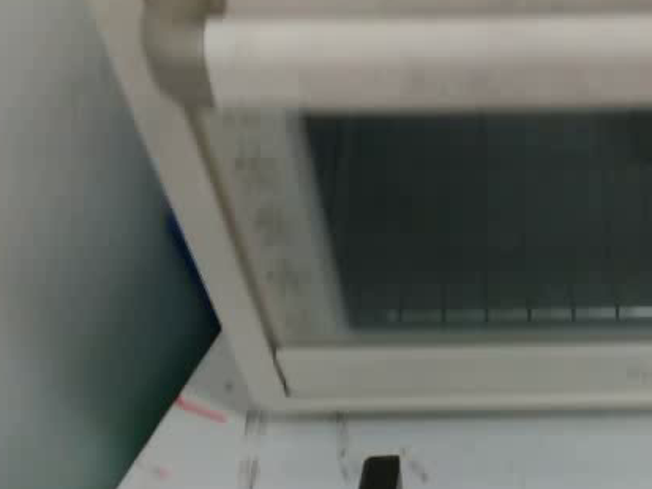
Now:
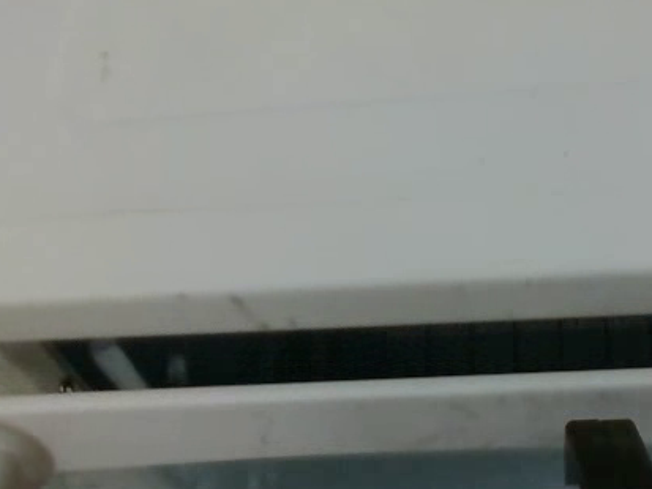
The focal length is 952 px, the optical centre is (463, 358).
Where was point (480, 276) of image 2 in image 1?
out of view
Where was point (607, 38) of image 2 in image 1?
out of view
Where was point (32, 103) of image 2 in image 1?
out of view
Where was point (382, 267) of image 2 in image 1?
out of view
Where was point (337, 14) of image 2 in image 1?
out of view
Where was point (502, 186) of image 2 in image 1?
out of view
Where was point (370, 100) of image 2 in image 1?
out of view
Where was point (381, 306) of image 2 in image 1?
out of view
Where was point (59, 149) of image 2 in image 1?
out of view
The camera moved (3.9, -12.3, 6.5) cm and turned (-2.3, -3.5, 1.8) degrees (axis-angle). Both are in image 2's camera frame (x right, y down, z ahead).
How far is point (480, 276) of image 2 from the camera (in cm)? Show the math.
Match in image 1: out of view, so can't triangulate
Estimated depth ≈ 19.0 cm
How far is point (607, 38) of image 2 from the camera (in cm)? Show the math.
Match in image 1: out of view, so can't triangulate
Estimated depth ≈ 22.0 cm
